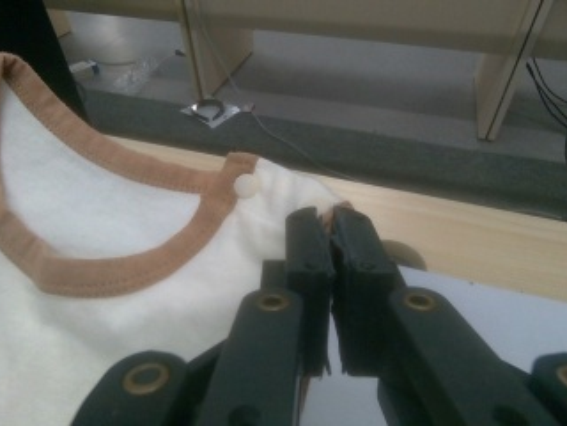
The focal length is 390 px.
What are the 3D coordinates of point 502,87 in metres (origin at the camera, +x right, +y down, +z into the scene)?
(0.761, -0.434, 1.317)

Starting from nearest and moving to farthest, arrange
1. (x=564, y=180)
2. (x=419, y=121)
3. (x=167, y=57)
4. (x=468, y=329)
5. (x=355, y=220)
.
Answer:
(x=468, y=329) → (x=355, y=220) → (x=564, y=180) → (x=419, y=121) → (x=167, y=57)

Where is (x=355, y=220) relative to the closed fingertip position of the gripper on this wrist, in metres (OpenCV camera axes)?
(0.008, -0.007, -0.013)

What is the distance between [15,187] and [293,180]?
10.5cm

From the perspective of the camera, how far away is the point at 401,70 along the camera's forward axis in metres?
1.896

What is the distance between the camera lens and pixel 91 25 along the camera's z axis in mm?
2407

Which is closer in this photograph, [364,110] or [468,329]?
[468,329]

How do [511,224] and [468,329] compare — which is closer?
[468,329]

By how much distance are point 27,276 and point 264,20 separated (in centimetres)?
149.0

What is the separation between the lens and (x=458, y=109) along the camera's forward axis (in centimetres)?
162.2

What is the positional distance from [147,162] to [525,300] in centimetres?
22.6

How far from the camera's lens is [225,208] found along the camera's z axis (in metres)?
0.128

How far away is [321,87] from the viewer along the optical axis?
178.3 cm

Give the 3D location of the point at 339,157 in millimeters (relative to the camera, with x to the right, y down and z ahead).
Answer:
(206, -205, 1412)

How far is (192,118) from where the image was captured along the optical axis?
163.0 centimetres

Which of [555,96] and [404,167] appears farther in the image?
[555,96]

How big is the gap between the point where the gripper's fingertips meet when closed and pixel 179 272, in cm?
4.4

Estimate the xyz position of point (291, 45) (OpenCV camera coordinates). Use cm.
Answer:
(4.5, -92.4, 212.1)

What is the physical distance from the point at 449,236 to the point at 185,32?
1524 mm

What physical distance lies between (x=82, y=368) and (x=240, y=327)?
69mm

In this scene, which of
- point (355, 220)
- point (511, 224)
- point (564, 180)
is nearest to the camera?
point (355, 220)

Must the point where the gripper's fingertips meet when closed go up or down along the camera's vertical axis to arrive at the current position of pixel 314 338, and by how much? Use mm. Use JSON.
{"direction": "down", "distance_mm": 17}

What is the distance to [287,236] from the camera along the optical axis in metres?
0.093

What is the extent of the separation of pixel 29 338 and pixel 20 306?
0.038 ft

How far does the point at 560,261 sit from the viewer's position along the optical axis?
0.272 metres

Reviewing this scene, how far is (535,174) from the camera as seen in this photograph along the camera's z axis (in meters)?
1.300

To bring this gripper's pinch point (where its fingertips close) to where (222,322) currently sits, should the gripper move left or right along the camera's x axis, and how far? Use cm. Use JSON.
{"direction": "left", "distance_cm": 2.8}
